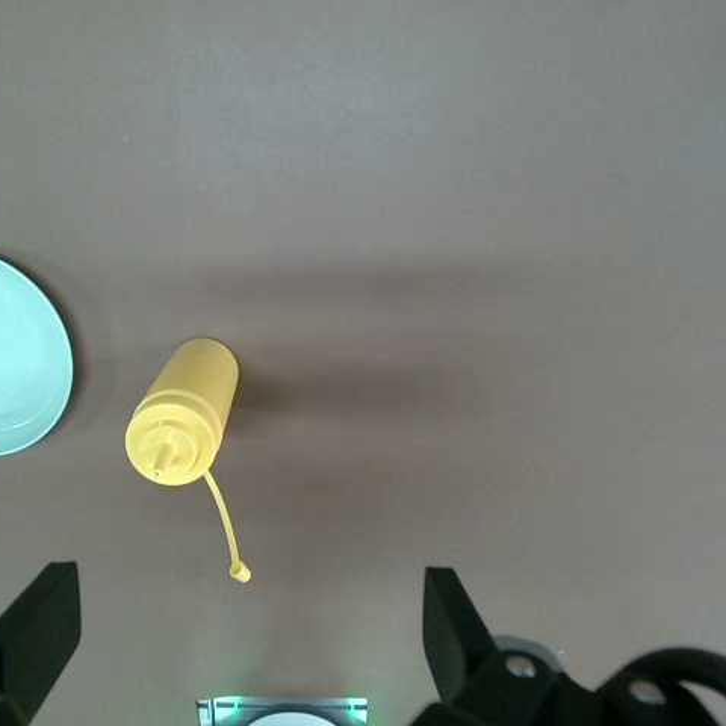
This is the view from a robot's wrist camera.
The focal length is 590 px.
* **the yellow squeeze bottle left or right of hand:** left
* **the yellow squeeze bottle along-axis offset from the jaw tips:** 8.6 inches
